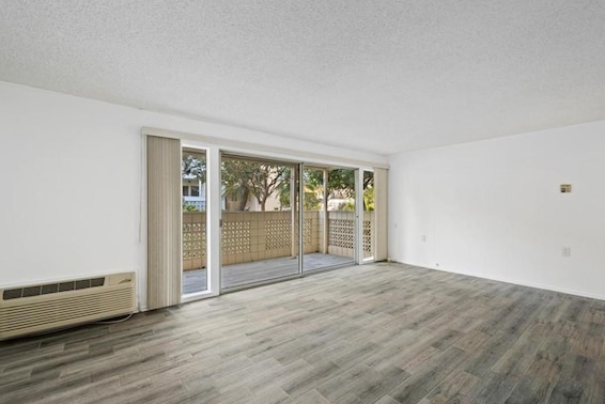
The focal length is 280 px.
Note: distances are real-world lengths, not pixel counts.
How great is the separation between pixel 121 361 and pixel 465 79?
145 inches

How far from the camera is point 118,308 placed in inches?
116

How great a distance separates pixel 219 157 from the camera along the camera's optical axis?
3811mm

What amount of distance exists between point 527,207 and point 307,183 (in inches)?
180

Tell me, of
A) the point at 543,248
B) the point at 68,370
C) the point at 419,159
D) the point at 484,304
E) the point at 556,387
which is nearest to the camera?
the point at 556,387

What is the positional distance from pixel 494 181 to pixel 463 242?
1.16 meters

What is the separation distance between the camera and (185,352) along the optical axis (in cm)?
234

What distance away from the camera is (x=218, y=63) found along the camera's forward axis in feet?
7.36

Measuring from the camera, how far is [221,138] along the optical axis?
3830mm

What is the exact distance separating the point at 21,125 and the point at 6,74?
0.44 m

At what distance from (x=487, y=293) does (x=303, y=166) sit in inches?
133

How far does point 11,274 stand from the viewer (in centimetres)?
267

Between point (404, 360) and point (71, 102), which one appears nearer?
point (404, 360)

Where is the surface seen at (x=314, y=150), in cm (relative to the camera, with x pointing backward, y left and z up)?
(-487, -23, 91)

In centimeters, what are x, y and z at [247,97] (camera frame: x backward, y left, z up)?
(-291, 56, 108)

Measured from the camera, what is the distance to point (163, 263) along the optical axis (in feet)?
11.0

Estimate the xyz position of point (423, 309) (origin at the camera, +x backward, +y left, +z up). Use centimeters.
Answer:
(-315, -144, -127)

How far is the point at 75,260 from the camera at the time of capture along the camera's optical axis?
2.94 m

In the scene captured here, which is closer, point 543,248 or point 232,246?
point 543,248

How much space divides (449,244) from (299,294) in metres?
3.05

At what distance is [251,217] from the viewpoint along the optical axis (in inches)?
245

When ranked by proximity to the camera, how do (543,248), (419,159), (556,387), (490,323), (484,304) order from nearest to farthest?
(556,387)
(490,323)
(484,304)
(543,248)
(419,159)

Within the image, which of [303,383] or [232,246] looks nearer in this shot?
[303,383]
